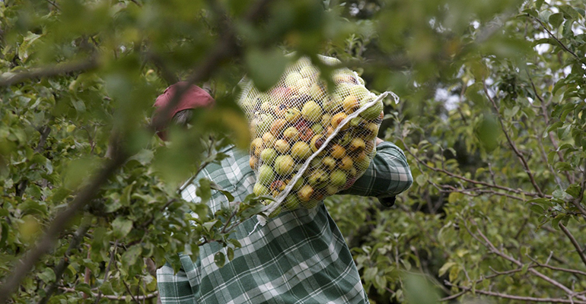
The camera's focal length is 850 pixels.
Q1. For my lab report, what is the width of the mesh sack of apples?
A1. ~1.4 feet

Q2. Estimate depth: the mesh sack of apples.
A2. ~8.4 feet

